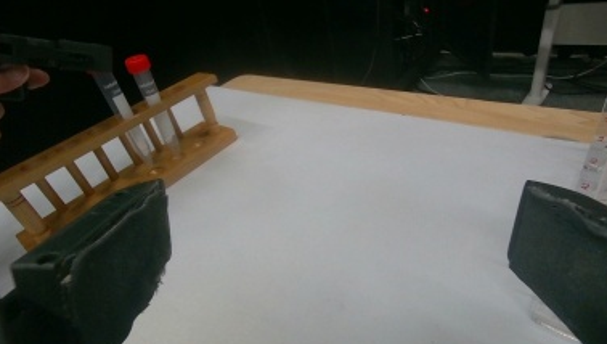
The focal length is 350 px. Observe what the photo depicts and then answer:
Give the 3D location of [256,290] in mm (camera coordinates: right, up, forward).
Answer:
(-34, -85, 251)

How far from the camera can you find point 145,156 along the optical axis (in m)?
0.389

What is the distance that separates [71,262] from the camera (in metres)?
0.057

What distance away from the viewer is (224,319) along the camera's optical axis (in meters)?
0.237

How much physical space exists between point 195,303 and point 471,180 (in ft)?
0.794

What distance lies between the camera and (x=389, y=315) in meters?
0.215

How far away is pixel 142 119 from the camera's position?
347 millimetres

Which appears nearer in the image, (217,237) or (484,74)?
(217,237)

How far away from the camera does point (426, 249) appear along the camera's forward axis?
0.248 m

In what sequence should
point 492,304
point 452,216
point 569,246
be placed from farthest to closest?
point 452,216, point 492,304, point 569,246

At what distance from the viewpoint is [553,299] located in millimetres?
76

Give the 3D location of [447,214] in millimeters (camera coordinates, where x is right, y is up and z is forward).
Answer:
(112, -33, 271)

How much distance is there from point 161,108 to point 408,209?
0.861 feet

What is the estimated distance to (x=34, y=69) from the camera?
0.304 m

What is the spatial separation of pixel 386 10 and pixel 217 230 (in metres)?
1.409

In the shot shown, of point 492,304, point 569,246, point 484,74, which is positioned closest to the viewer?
point 569,246

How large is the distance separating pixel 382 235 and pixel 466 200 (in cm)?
7.5

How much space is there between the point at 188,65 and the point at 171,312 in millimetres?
1280

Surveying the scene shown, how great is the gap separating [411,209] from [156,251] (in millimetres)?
236

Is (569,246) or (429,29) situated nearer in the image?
(569,246)

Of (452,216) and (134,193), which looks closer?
(134,193)

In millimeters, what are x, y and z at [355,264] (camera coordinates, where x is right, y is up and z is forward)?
(38, -67, 251)

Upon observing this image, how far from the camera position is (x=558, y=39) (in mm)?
1366
